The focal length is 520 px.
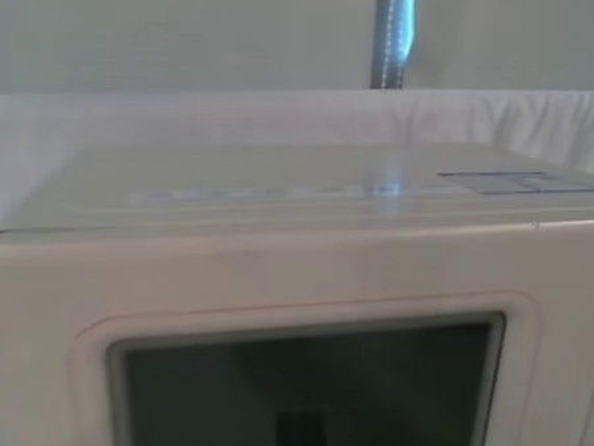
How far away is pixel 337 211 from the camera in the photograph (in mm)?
291

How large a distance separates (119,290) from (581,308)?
0.246 meters

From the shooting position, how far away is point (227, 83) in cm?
80.4

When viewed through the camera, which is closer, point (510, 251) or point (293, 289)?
point (293, 289)

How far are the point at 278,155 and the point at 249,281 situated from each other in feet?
0.871

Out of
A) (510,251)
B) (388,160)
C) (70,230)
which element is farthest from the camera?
(388,160)

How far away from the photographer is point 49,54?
0.717 meters

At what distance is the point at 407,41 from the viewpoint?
0.864 m

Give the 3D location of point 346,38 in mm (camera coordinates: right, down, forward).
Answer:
(78, -293, 842)

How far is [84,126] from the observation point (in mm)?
519

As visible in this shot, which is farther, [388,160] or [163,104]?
[163,104]

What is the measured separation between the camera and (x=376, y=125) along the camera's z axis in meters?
0.626

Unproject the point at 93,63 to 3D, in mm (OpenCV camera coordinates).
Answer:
(-292, -229, 737)

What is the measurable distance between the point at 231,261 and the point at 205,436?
0.101 meters

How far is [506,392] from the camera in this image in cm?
30.7

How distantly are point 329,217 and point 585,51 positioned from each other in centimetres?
91.2

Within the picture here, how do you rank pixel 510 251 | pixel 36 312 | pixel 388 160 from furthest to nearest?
1. pixel 388 160
2. pixel 510 251
3. pixel 36 312

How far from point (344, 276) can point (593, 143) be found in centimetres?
65.5

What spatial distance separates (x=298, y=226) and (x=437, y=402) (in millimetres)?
138

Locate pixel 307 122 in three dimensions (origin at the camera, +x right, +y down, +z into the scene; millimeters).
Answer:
(11, -113, 597)

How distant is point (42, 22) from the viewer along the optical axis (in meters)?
0.707

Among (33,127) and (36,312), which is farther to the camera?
(33,127)

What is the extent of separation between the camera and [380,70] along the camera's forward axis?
2.835 feet
